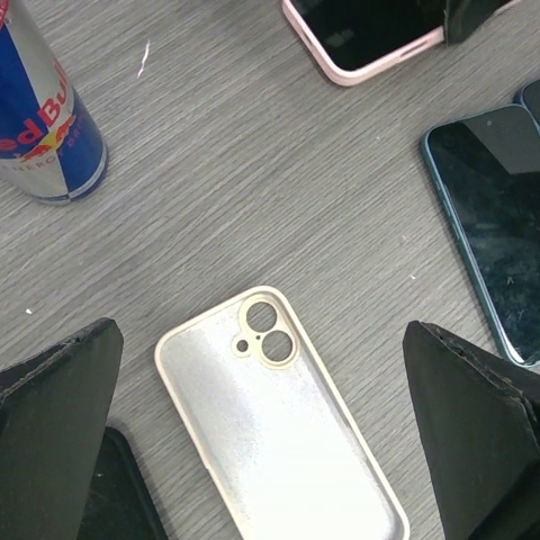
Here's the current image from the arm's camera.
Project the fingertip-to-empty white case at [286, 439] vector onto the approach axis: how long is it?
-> 1.4 centimetres.
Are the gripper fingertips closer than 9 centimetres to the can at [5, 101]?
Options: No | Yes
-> No
